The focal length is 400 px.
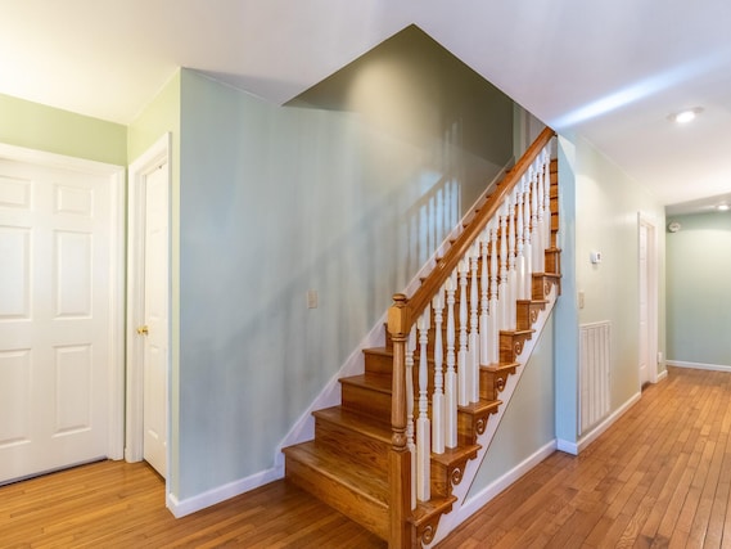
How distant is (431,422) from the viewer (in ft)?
6.62

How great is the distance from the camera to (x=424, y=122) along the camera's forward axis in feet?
11.7

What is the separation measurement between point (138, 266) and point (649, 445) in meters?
3.96

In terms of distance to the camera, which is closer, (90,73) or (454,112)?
(90,73)

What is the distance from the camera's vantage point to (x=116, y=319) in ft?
8.90

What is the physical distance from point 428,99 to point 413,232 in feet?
4.06

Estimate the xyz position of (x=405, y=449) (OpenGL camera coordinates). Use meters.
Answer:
(0.17, -0.76, -1.75)

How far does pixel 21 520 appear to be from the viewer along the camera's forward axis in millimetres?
2009

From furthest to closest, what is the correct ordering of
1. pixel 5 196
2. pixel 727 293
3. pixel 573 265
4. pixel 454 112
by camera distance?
pixel 727 293 → pixel 454 112 → pixel 573 265 → pixel 5 196

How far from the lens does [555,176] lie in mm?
3071

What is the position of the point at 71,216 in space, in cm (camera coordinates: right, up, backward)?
(-193, 38, -259)

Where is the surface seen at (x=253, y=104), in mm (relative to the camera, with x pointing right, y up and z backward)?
(-665, 1008, -2367)

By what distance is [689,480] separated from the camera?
2528 mm

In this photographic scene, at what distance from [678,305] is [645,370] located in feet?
5.94

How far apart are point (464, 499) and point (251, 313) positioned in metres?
1.52

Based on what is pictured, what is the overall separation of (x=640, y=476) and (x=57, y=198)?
163 inches

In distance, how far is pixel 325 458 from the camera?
92.8 inches

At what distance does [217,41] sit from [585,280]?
289 cm

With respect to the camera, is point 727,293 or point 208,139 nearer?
point 208,139

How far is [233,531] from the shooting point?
1.93 meters

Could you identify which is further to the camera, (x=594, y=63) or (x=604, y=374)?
(x=604, y=374)

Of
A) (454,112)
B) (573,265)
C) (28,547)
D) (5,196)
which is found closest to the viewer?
(28,547)

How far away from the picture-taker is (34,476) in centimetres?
245
